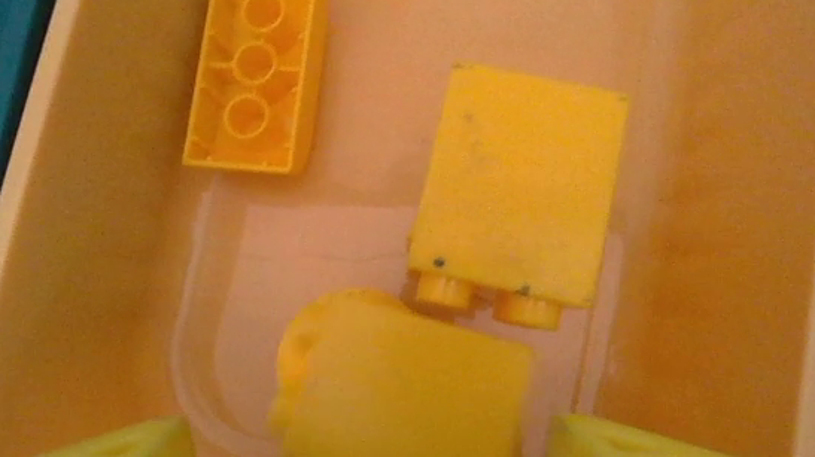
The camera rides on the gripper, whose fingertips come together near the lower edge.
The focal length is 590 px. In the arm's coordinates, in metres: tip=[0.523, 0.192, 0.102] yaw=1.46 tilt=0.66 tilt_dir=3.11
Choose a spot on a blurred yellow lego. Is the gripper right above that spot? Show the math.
Blurred yellow lego: at (397, 441)
Going straight down, the gripper lands at: (375, 431)
Gap right in the picture ≈ 0.004 m
Gap up in the picture ≈ -0.002 m
Picture right, in the arm's axes = (cos(yaw), sin(yaw)) = (cos(1.46), sin(1.46)) = (0.111, 0.994)
Picture up, in the arm's axes = (-sin(yaw), cos(yaw)) = (-0.994, 0.111)
Move = gap right · picture right + gap up · picture up = 0.004 · (0.111, 0.994) + (-0.002) · (-0.994, 0.111) = (0.002, 0.004) m
New position = tip + move = (0.523, 0.192) + (0.002, 0.004) = (0.525, 0.196) m
Distance to move = √(0.002² + 0.004²) = 0.004 m
Lined up (within 0.02 m)? 0.004 < 0.02, so yes
